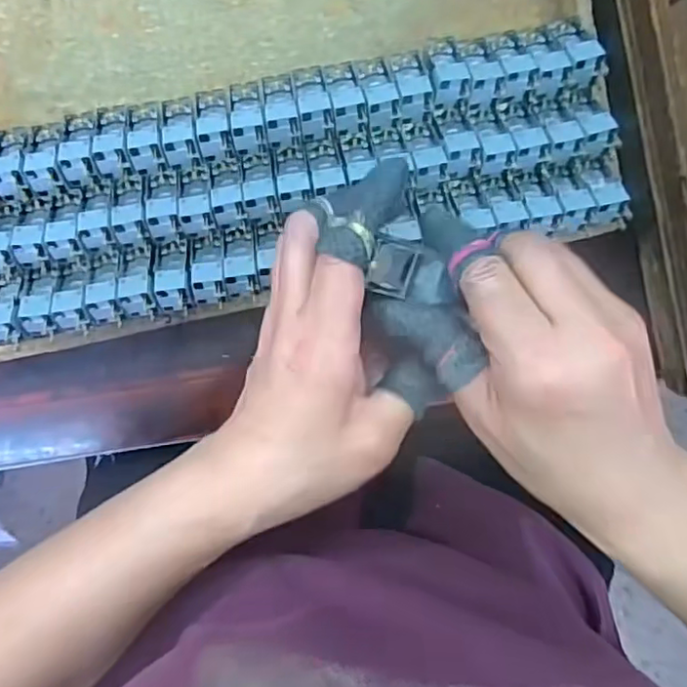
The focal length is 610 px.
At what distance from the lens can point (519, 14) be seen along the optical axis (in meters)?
0.45

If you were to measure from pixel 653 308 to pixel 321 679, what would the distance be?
388 millimetres

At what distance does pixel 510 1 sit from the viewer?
443 millimetres

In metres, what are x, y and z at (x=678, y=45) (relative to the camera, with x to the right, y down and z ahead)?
(0.217, -0.196, 0.391)

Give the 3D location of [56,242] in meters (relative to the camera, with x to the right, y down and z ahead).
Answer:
(-0.201, -0.071, 0.405)

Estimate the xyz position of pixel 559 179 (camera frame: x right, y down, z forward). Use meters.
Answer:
(0.158, -0.124, 0.451)

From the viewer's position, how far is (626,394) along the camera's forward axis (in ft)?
0.81

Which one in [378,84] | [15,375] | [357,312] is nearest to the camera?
[357,312]

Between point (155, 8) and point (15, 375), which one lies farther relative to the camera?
point (15, 375)

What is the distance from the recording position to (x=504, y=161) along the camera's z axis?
1.387 feet

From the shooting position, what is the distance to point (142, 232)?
0.41 meters

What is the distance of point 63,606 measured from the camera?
10.62 inches

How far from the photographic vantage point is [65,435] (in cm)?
48.8

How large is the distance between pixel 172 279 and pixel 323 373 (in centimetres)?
19.9

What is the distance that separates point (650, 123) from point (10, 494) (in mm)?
1170

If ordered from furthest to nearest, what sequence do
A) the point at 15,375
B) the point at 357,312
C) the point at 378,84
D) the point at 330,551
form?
the point at 15,375, the point at 378,84, the point at 330,551, the point at 357,312

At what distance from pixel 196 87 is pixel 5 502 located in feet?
3.23

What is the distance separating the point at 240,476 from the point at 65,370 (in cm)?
26.2

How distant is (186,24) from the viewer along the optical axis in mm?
426

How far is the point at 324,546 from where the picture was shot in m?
0.34

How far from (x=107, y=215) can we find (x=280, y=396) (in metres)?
0.22

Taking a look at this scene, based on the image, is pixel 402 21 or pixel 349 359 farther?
pixel 402 21

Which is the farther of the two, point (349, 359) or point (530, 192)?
point (530, 192)
